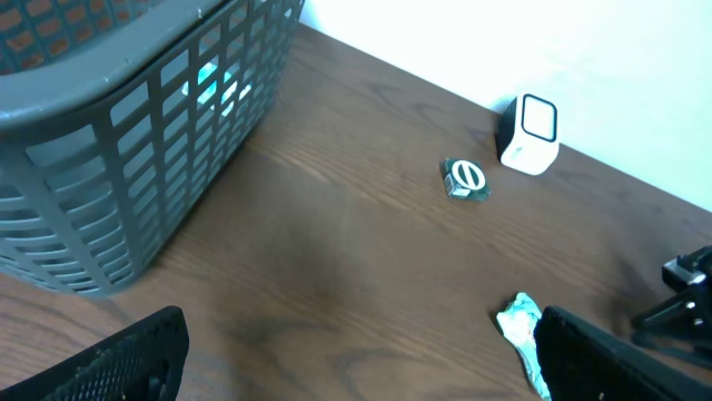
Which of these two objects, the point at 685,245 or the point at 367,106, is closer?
the point at 367,106

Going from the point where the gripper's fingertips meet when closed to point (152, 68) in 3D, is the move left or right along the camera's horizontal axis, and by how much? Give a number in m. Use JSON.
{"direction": "left", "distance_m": 0.097}

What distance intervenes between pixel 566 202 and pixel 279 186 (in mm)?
501

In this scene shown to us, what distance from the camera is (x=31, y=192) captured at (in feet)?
0.563

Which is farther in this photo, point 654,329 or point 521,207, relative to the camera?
point 521,207

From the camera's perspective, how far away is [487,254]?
0.511 metres

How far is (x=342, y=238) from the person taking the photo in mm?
449

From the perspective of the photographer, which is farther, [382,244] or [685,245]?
[685,245]

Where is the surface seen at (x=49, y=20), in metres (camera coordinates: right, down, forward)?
(-0.344, -0.199, 0.396)

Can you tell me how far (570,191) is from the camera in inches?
25.92

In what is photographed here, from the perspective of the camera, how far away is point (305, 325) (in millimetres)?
376

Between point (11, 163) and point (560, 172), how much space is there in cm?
75.0

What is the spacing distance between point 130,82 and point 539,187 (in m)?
0.636

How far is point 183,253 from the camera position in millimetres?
378

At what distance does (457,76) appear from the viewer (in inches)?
27.48

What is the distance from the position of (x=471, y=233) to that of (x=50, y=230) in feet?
1.527

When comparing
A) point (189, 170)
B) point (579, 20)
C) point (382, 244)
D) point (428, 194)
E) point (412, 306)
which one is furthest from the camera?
point (579, 20)

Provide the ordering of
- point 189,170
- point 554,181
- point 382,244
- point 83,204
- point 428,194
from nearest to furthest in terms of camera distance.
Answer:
point 83,204 < point 189,170 < point 382,244 < point 428,194 < point 554,181

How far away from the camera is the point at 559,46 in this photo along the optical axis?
61.6cm

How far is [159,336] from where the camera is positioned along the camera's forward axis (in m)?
0.086

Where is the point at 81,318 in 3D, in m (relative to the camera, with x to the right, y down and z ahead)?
(-0.248, 0.104, 0.318)

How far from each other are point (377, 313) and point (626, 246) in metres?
0.494

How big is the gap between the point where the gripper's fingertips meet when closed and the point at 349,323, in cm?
31.3

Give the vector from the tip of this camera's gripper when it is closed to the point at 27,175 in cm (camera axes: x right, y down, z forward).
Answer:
(-14.9, -4.5, 6.6)

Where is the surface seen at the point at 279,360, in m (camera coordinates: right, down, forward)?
(-0.078, 0.155, 0.349)

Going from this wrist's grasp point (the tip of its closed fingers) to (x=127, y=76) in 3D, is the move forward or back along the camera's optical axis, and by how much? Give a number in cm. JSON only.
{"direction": "forward", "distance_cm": 5.1}

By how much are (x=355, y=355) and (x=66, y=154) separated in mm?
306
